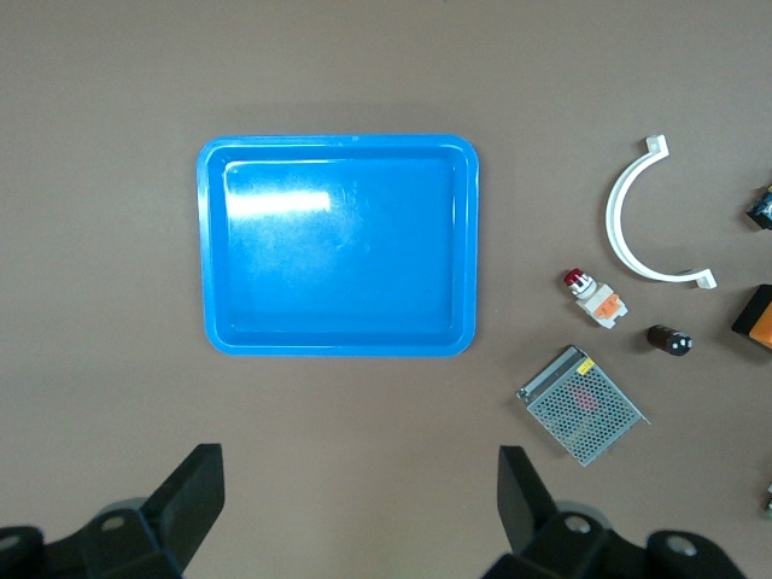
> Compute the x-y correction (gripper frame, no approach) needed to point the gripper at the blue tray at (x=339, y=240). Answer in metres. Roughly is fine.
left 0.05 m, up 0.09 m
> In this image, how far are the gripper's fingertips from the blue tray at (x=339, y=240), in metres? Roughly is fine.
approx. 0.45 m
